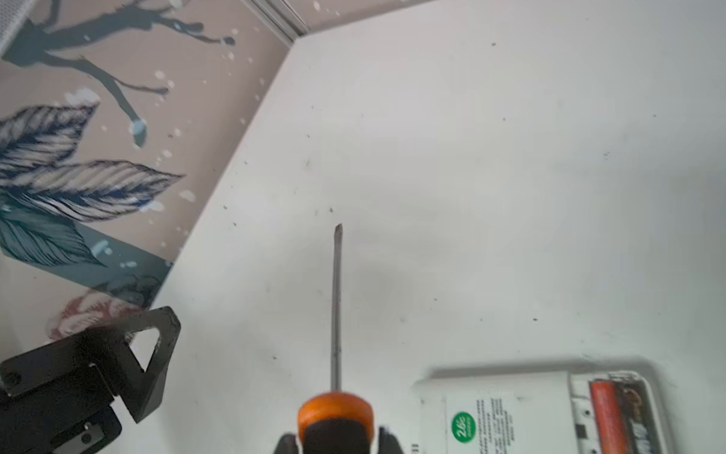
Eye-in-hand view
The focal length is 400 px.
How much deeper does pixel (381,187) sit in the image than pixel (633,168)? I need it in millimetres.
141 millimeters
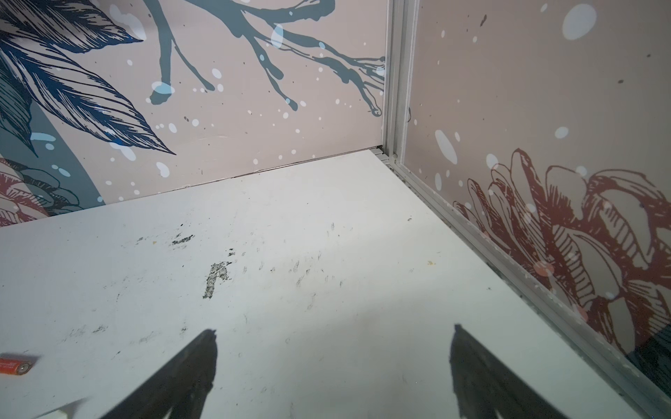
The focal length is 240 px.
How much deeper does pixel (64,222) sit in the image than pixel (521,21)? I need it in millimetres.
131 millimeters
